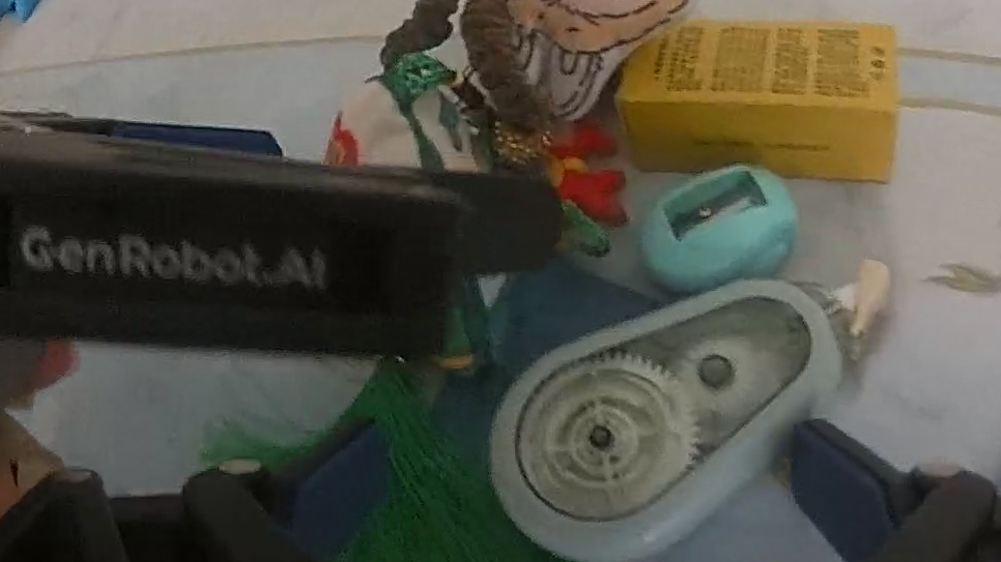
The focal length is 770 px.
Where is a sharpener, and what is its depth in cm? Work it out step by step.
Pixel: (721, 228)
Opposite edges: (638, 247), (796, 211)
Span in pixels = √((796 − 638)² + (247 − 211)²) = 162 px
True span ≈ 3.9 cm
Distance from the camera = focal length × true span ÷ span in pixels = 770 × 3.9 ÷ 162 = 18.5 cm
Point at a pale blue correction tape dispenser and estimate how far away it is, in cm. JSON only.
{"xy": [664, 424], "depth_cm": 16.4}
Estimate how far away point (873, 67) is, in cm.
18.1
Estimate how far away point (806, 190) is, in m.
0.204
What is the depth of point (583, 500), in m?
0.158
